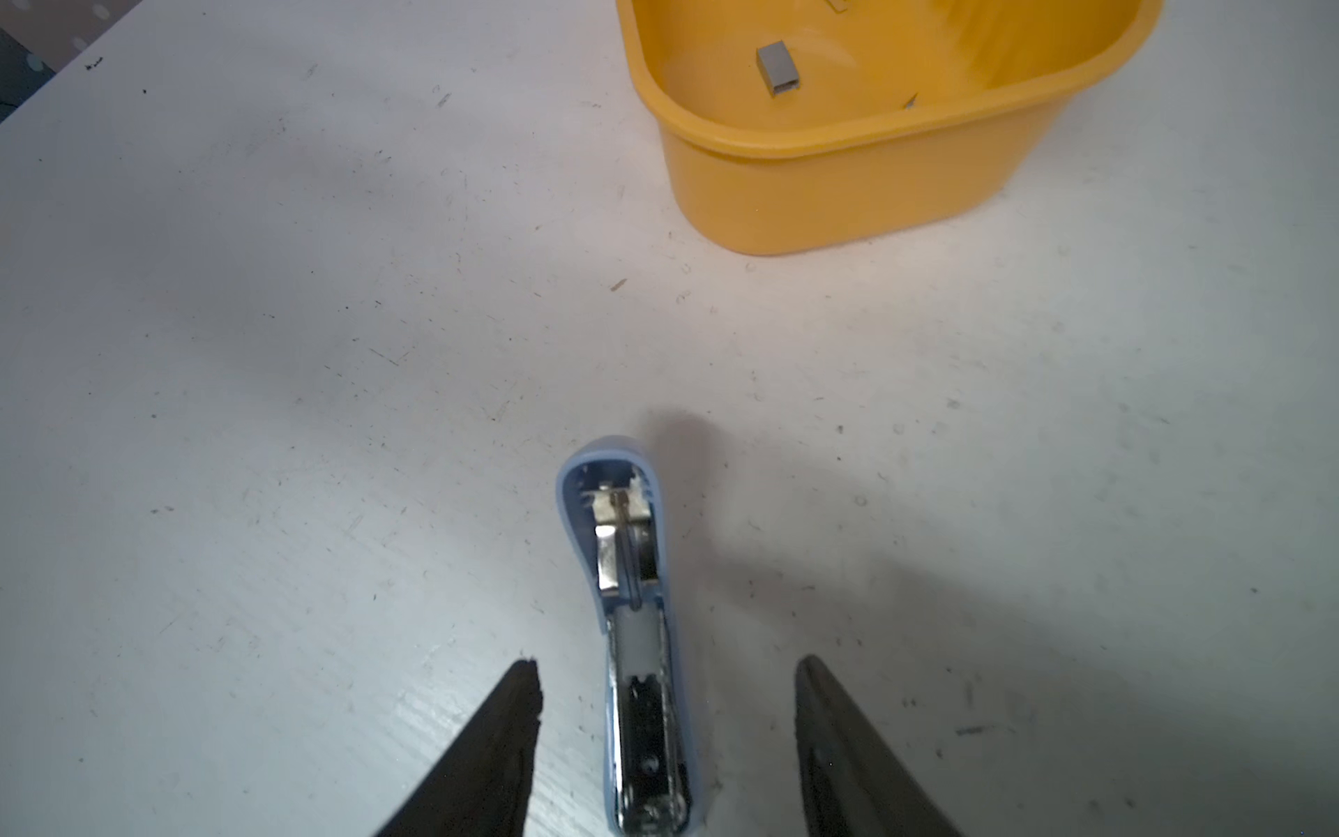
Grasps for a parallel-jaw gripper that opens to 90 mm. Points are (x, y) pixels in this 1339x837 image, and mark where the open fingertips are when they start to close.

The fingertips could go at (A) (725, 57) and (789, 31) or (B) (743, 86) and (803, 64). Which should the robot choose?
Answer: B

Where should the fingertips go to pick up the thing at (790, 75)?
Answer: [[741, 89], [810, 66]]

